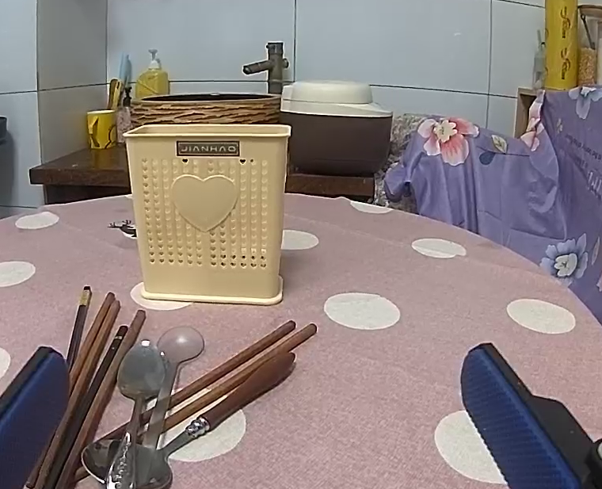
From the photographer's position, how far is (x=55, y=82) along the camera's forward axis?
108.0 centimetres

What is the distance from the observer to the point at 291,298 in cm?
45.8

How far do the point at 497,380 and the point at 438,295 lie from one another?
0.385m

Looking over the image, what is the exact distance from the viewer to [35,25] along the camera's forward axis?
953mm

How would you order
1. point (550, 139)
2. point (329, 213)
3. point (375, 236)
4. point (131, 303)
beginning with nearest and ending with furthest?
1. point (131, 303)
2. point (375, 236)
3. point (329, 213)
4. point (550, 139)

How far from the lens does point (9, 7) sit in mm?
934

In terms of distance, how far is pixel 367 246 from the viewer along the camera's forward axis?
0.594 metres

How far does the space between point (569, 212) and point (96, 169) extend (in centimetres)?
106.7

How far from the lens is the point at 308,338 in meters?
0.390

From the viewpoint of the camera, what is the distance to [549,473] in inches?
2.80

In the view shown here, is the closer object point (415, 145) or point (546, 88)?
point (415, 145)

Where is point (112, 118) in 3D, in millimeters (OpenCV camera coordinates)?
(-528, -352, 1266)

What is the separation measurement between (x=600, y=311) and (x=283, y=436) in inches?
28.63

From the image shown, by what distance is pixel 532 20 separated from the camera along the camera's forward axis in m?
1.265

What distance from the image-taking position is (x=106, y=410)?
28.5 centimetres

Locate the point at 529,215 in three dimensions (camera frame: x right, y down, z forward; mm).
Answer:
(497, -56, 974)

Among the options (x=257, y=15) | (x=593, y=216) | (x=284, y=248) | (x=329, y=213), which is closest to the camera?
(x=284, y=248)

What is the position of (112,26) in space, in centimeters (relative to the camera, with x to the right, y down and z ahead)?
(-57.9, -67.4, 132.3)

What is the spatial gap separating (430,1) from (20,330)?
4.442ft

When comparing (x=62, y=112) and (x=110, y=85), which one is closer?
(x=62, y=112)

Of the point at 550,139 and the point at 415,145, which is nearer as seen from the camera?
the point at 415,145

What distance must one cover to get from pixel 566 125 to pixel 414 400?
0.998 m

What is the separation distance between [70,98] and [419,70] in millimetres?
1000
